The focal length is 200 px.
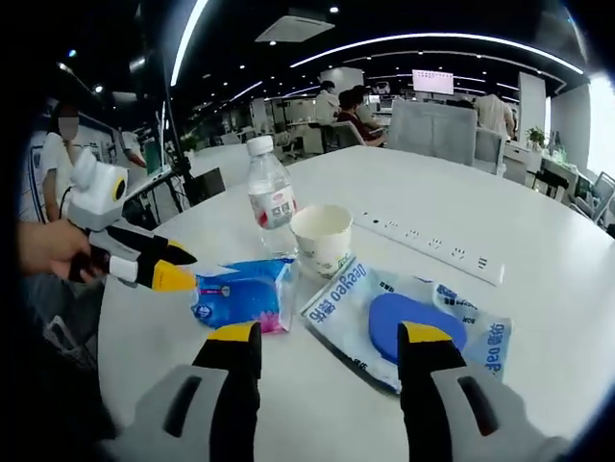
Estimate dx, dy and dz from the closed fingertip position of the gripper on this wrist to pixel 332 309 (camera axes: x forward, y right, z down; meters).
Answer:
(0.083, -0.002, 0.026)

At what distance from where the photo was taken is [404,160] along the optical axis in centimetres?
71.5

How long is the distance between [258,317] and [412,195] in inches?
16.49

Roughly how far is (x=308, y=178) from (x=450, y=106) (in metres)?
0.826

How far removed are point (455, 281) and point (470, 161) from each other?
83.1 centimetres

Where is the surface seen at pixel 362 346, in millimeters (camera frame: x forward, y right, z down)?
(176, 38, 109)

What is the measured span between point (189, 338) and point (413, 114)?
1230mm

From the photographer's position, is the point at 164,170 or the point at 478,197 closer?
the point at 478,197

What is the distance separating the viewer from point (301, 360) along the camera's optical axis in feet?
0.583

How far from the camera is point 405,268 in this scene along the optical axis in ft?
0.877

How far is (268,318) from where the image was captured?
20.4cm

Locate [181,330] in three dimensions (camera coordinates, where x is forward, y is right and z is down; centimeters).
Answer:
(20.5, -19.5, 13.1)

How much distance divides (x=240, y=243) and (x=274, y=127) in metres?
5.114

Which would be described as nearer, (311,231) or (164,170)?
(311,231)

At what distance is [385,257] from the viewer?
0.950ft

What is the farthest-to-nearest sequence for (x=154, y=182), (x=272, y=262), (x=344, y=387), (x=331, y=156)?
(x=331, y=156)
(x=154, y=182)
(x=272, y=262)
(x=344, y=387)

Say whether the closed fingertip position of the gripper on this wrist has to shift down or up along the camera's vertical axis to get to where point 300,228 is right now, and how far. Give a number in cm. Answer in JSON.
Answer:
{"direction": "up", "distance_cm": 6.3}

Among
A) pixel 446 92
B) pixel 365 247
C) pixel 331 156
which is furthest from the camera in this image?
pixel 446 92

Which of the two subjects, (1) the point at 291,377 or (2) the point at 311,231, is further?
(2) the point at 311,231

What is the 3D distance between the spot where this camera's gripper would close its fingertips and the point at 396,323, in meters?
0.090

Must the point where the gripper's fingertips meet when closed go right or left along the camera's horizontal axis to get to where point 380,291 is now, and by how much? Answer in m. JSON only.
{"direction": "right", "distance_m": 0.055}

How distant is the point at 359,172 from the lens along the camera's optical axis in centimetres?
61.5

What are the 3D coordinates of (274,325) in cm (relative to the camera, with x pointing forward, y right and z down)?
(20.0, -5.3, 9.8)

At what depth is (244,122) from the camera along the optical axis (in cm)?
457.6

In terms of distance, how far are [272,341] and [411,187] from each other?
0.478m

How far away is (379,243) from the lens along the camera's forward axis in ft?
1.044

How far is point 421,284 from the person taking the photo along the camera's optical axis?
218 millimetres
